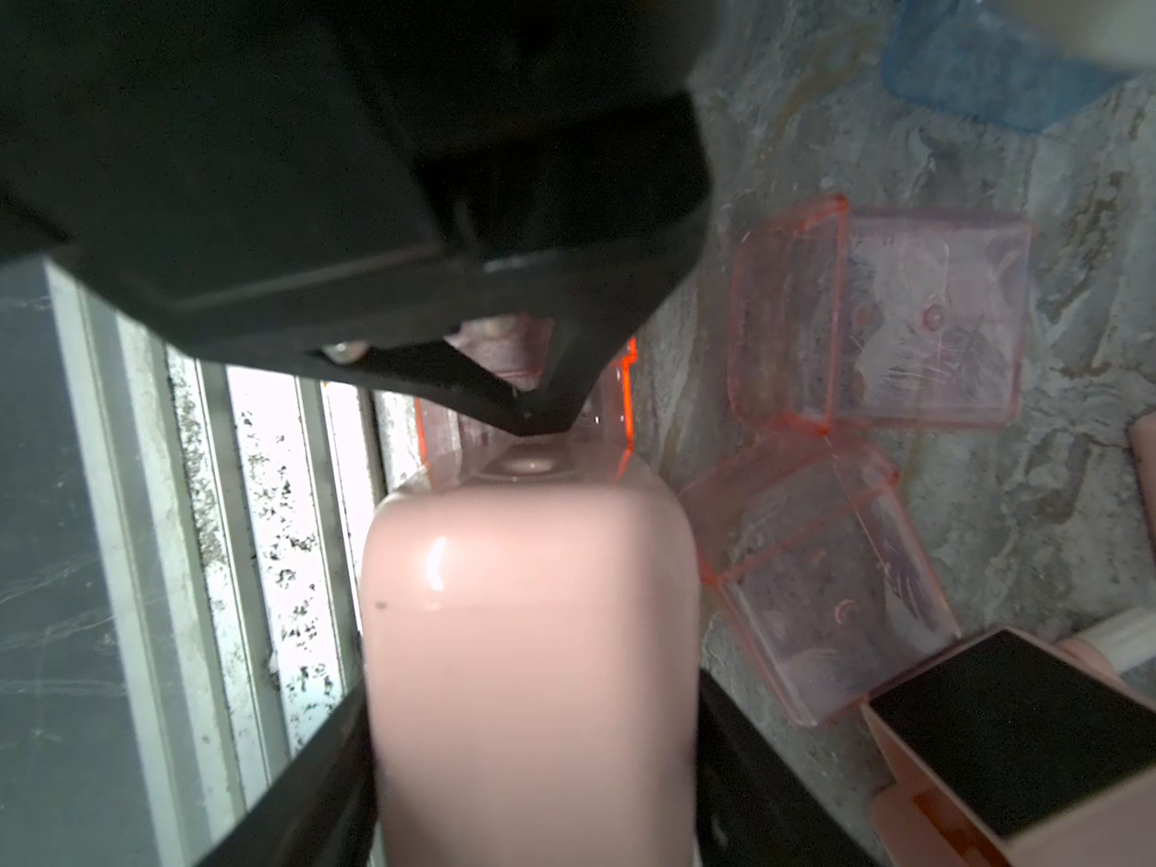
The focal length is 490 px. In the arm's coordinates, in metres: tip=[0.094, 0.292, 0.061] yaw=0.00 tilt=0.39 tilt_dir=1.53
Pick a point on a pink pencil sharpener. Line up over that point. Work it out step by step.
Pink pencil sharpener: pixel (526, 600)
Where the gripper would land: (541, 701)
Error right in the image ≈ -0.003 m
Error up in the image ≈ 0.027 m
Image right, in the arm's axes = (cos(yaw), sin(yaw)) = (cos(0.00), sin(0.00)) = (1.000, 0.000)
Image up, in the arm's axes = (-sin(yaw), cos(yaw)) = (0.000, 1.000)
Move = error right · image right + error up · image up = -0.003 · (1.000, 0.000) + 0.027 · (0.000, 1.000) = (-0.003, 0.027) m
Target = tip + move = (0.094, 0.292) + (-0.003, 0.027) = (0.091, 0.319) m
Length of the move = √((-0.003)² + 0.027²) = 0.027 m
Lined up before the move (within 0.02 m)? 0.027 ≥ 0.02, so no
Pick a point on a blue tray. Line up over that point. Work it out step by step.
Blue tray: pixel (984, 75)
Where the gripper would land: (541, 701)
Error right in the image ≈ 0.124 m
Error up in the image ≈ 0.140 m
Image right, in the arm's axes = (cos(yaw), sin(yaw)) = (cos(0.00), sin(0.00)) = (1.000, 0.000)
Image up, in the arm's axes = (-sin(yaw), cos(yaw)) = (0.000, 1.000)
Move = error right · image right + error up · image up = 0.124 · (1.000, 0.000) + 0.140 · (0.000, 1.000) = (0.124, 0.140) m
Target = tip + move = (0.094, 0.292) + (0.124, 0.140) = (0.218, 0.432) m
Length of the move = √(0.124² + 0.140²) = 0.187 m
Lined up before the move (within 0.02 m)? 0.187 ≥ 0.02, so no
